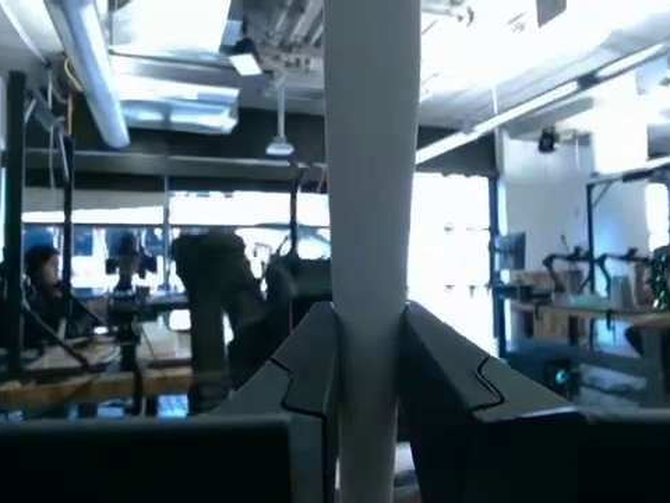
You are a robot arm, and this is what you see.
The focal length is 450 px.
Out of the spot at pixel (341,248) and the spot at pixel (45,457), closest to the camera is the spot at pixel (45,457).
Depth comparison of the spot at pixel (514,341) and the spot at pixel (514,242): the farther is the spot at pixel (514,242).
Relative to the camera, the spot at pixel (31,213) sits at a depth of 3.56 m.
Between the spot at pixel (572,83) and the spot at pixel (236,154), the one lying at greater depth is the spot at pixel (236,154).
